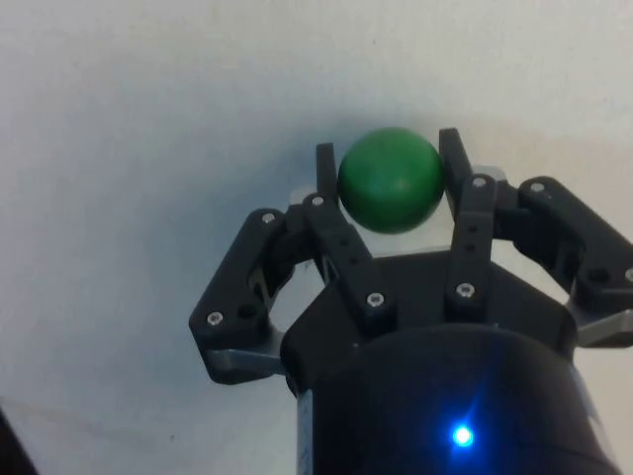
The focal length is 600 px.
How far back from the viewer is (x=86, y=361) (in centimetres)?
41.0

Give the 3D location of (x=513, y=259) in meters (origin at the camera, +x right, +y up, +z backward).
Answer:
(0.112, -0.007, -0.347)

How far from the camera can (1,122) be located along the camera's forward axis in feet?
0.955

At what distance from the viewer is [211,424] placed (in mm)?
456

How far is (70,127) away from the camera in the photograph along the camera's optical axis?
0.292 m

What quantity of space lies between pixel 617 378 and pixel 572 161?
0.613ft

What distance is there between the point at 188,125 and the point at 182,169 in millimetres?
26

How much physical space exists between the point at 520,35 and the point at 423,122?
0.055 metres

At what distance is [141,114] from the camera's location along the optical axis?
28.6cm

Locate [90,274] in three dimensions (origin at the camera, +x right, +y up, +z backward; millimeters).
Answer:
(-134, -16, -356)

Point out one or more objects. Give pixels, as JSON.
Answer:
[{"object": "ball", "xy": [389, 180]}]

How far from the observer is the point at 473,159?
0.299 meters

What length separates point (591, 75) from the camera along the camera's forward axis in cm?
26.9

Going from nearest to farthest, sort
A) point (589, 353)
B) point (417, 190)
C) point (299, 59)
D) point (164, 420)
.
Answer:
1. point (417, 190)
2. point (299, 59)
3. point (589, 353)
4. point (164, 420)

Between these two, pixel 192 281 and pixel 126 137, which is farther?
pixel 192 281

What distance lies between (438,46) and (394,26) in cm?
2.2

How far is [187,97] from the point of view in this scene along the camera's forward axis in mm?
280

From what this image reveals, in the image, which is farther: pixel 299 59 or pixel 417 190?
pixel 299 59
